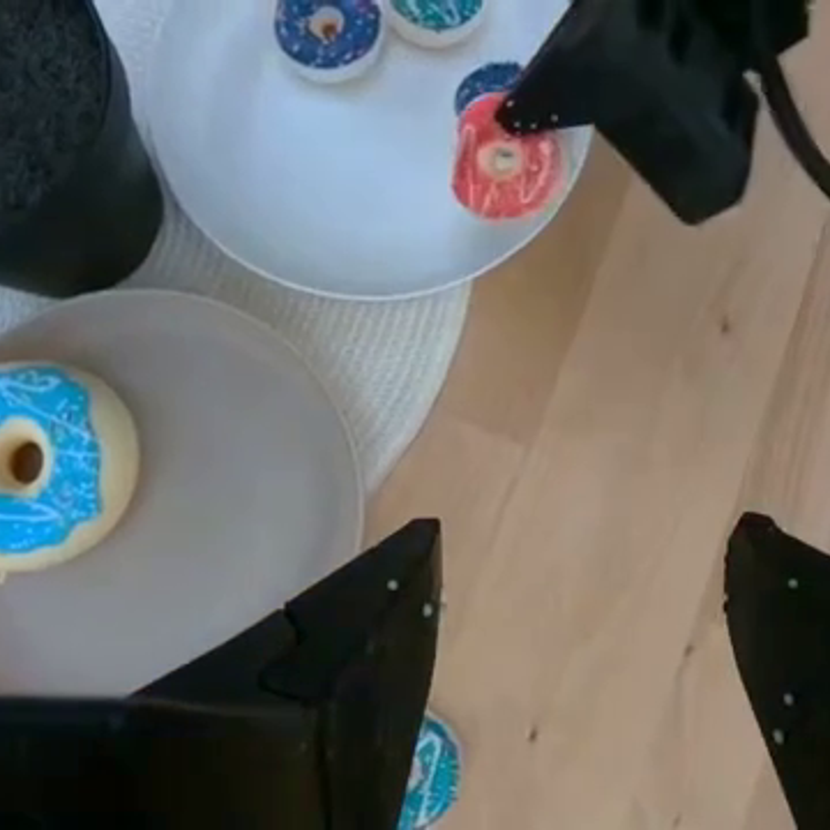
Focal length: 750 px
Q: lateral offset of the pink donut at (508,164) from the end effector's fingertips. Tell me briefly. -> Just about 0.004 m left.
In the direction the gripper is pointing, how far off is the grey plate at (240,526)? Tell me briefly. -> The grey plate: 0.186 m.
sideways + vertical offset from gripper axis to the dark pot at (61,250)
Tell me briefly. -> Approximately 0.173 m left and 0.021 m up.
Report the distance the mini blue donut at (19,476) lies ahead of the fingertips along the gripper's heading. Tell me briefly. -> Approx. 0.177 m.
Please report the left/right offset of the mini blue donut at (19,476) from the gripper. Tell me briefly. -> I'd say 0.202 m left.
So is the grey plate left of the fingers, or right of them? Tell me briefly. -> Left for the grey plate.
